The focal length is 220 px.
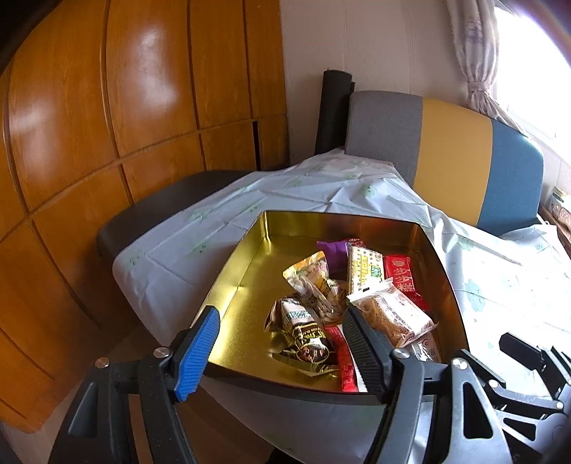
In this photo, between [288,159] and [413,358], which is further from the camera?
[288,159]

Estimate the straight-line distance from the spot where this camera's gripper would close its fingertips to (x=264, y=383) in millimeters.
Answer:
74

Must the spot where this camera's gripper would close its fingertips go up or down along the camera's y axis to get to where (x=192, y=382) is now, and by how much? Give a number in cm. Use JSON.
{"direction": "down", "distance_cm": 1.7}

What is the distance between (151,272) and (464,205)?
1.185 m

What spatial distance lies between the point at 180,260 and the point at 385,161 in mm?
953

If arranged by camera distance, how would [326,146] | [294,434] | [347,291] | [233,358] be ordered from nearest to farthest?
[294,434] → [233,358] → [347,291] → [326,146]

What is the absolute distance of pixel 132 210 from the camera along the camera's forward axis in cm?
59.2

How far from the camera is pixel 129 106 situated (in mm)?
504

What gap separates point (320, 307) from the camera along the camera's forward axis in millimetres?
248

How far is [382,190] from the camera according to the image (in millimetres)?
517

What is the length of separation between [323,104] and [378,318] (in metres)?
1.233

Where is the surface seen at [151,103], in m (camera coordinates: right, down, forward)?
(-0.476, -0.541, 0.574)

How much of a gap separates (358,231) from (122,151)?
775 mm

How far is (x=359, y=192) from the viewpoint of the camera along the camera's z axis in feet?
1.677

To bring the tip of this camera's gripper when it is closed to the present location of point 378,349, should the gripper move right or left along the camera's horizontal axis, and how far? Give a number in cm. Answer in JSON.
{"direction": "right", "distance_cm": 3.8}

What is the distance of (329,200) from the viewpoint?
49.3 centimetres

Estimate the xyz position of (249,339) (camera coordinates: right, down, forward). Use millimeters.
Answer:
(-35, 103, 234)

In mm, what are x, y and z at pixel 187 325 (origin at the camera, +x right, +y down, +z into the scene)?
(-120, 99, 255)

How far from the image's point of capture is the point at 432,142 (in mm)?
733

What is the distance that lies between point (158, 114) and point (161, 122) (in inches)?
1.42

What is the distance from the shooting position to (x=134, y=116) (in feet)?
1.779

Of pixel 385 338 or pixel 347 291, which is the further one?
pixel 347 291

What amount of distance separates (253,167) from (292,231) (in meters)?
0.965

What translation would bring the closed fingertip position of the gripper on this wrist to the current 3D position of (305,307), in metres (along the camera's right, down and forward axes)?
(0.029, 0.031, 0.111)

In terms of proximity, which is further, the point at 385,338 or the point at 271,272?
the point at 271,272

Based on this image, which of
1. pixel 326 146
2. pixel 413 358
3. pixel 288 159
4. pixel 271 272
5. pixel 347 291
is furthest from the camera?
pixel 288 159

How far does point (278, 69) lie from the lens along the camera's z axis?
1078 mm
